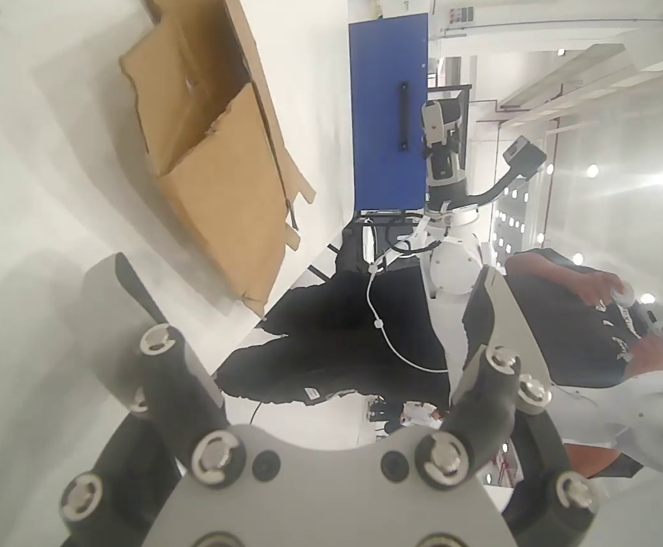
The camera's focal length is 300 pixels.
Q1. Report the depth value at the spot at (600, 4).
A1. Relative to the camera, the spot at (600, 4) sits at a depth of 12.6 feet.

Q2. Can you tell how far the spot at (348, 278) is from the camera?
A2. The depth of the spot at (348, 278) is 3.3 feet.

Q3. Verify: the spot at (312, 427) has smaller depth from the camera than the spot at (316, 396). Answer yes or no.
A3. no

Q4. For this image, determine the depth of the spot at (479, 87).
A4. From where the picture was taken, the spot at (479, 87) is about 20.6 feet away.

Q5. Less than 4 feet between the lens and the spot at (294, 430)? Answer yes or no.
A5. no

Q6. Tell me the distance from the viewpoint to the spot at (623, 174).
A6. In camera coordinates, the spot at (623, 174) has a depth of 15.6 feet.

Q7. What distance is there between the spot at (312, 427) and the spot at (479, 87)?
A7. The straight-line distance between the spot at (312, 427) and the spot at (479, 87) is 24.1 feet.

